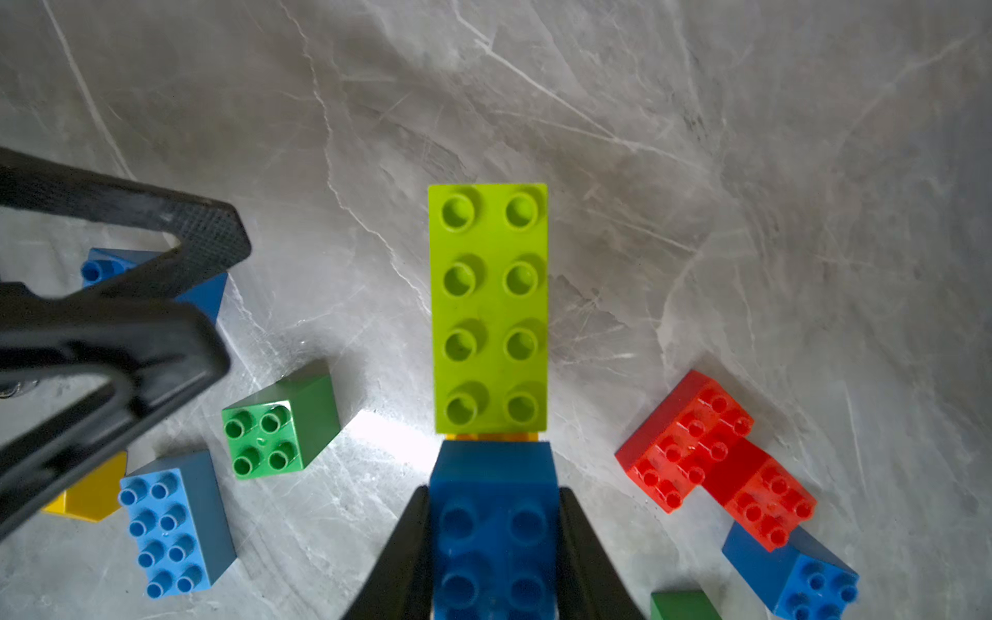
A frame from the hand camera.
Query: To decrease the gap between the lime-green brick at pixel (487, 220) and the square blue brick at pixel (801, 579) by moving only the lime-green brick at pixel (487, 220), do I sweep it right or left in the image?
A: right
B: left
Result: A
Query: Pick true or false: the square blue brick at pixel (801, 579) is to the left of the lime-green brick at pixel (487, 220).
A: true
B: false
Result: B
